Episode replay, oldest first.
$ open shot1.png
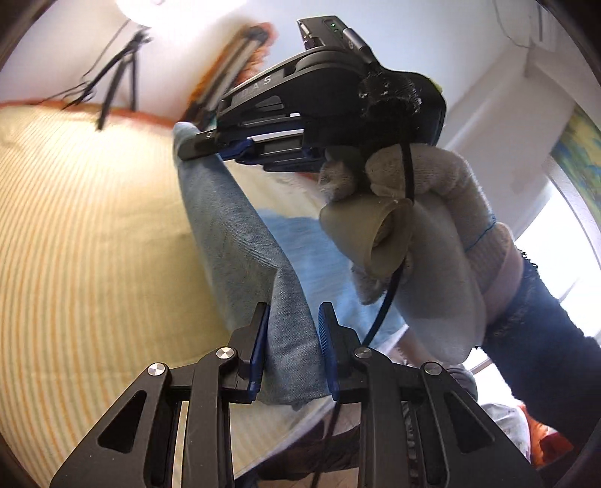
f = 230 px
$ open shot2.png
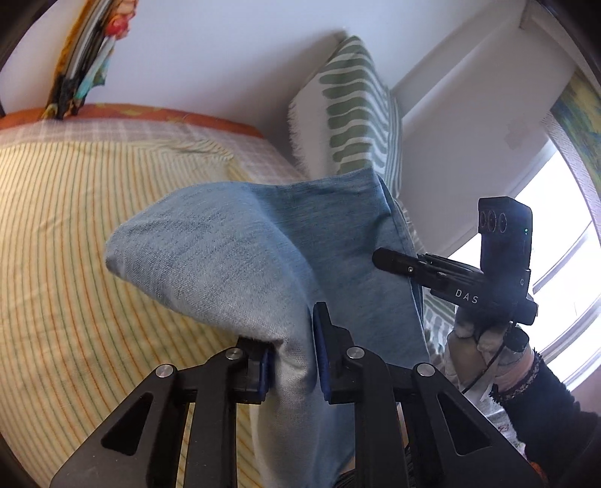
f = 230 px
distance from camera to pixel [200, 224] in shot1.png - 0.142m
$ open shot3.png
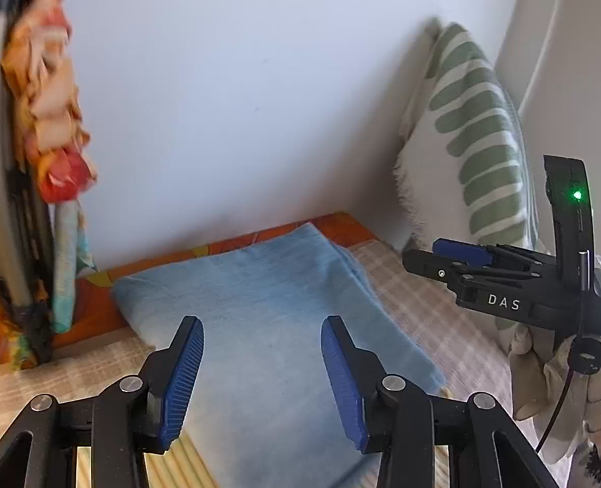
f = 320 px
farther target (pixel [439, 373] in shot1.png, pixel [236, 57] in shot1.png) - pixel [236, 57] in shot1.png
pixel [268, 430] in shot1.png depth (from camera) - 0.142m
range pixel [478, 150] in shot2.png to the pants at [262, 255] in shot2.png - 1.344m
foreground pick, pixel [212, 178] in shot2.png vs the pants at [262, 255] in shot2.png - the pants at [262, 255] in shot2.png
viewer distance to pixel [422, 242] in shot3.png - 0.495m
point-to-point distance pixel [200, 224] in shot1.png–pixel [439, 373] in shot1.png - 0.151m
